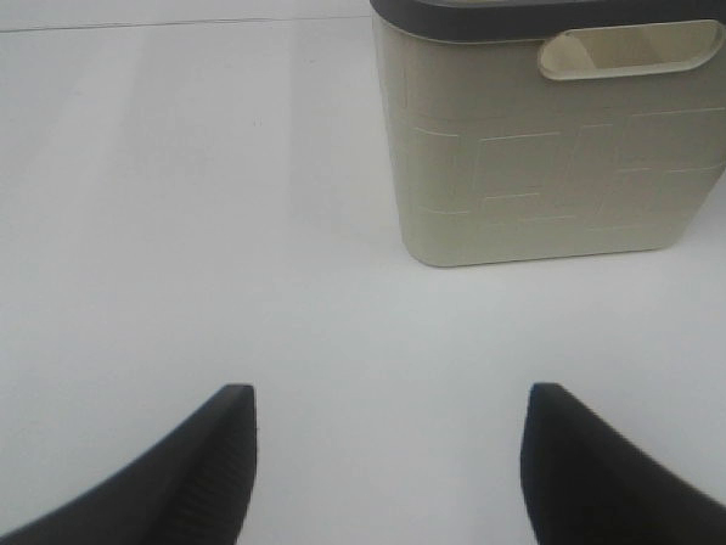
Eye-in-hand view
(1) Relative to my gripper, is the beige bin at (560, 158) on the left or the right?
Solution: right
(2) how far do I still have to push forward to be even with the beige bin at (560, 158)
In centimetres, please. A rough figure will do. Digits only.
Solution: 27
